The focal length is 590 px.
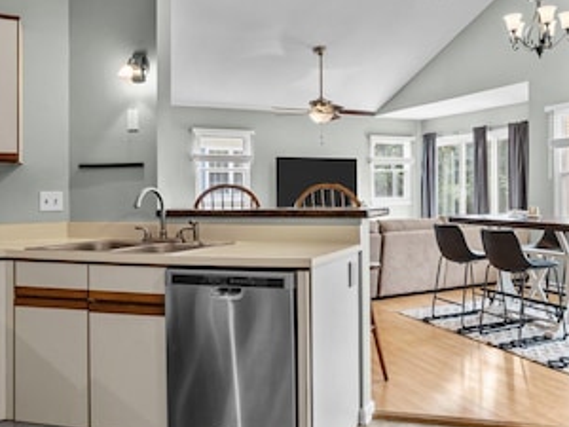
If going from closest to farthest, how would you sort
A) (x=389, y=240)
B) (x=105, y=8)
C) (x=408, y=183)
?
(x=105, y=8)
(x=389, y=240)
(x=408, y=183)

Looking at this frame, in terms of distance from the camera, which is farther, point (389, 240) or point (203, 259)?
point (389, 240)

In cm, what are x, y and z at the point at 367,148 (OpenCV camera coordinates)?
(148, -114, 1024)

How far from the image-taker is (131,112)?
3.44 metres

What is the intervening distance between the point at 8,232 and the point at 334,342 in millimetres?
2012

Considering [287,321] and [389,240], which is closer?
[287,321]

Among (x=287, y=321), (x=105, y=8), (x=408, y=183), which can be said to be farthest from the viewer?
(x=408, y=183)

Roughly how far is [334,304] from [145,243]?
1.16 m

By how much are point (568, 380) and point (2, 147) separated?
339 centimetres

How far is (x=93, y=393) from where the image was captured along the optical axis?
9.18 ft

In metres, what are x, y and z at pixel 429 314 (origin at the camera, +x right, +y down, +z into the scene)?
(1.31, 0.90, 5.15)

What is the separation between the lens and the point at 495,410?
2910 mm

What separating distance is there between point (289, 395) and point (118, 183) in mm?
1722

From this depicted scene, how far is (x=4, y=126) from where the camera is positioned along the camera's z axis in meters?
3.34

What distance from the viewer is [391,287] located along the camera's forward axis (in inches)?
232

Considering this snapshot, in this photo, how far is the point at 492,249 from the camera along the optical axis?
437 cm

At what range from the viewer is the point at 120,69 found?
3.46m

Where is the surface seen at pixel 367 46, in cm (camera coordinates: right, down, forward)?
(112, -225, 775)

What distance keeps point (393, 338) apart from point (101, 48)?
2.77 metres

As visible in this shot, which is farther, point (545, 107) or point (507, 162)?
point (507, 162)

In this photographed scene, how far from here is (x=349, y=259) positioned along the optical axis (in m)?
2.77

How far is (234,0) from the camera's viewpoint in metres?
6.52

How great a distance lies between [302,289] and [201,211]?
3.62 feet
